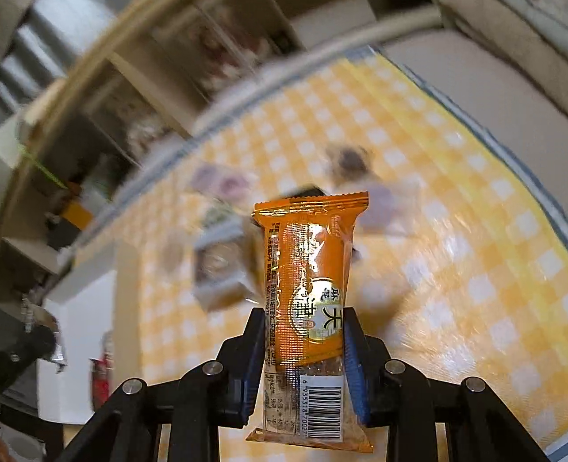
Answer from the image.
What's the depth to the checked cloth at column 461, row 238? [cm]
about 18.4 cm
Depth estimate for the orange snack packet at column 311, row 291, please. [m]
about 0.104 m
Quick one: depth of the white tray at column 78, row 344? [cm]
about 36.3 cm
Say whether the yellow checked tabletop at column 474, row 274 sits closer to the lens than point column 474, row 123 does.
yes
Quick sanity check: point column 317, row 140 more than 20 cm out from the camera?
yes
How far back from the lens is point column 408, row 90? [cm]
about 28.6 cm
